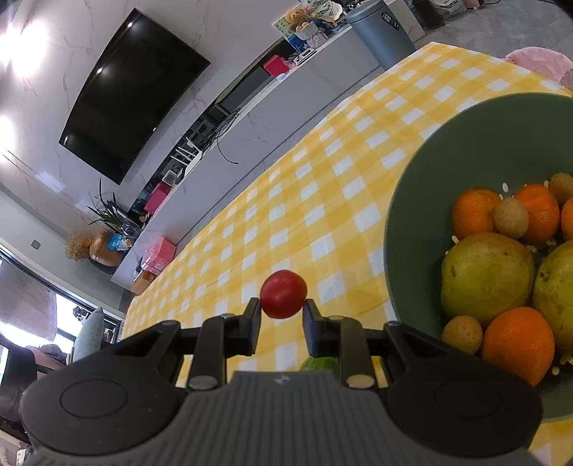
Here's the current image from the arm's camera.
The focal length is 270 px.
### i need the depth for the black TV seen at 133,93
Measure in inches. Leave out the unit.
54.8

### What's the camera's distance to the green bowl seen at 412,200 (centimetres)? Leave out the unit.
15.3

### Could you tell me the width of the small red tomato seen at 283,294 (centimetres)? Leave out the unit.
2.6

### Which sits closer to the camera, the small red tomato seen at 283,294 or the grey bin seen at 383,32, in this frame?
small red tomato

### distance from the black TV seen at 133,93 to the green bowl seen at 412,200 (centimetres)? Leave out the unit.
190.0

